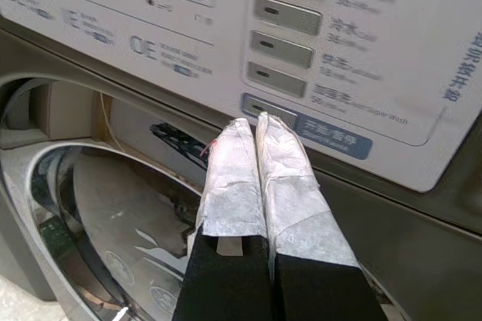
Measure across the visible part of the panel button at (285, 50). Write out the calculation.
True size ≈ 2.9 cm
Endpoints: (250, 39), (311, 59)
Apparent size = √((311 - 250)² + (59 - 39)²) = 64 px
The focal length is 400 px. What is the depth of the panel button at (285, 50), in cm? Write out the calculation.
Distance from the camera = focal length × true size / apparent size = 400 × 2.9 / 64 = 18.1 cm
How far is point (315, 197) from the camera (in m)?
0.094
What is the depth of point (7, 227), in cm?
78.1
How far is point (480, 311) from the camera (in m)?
0.216
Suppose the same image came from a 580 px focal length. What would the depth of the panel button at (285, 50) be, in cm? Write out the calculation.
Distance from the camera = focal length × true size / apparent size = 580 × 2.9 / 64 = 26.3 cm
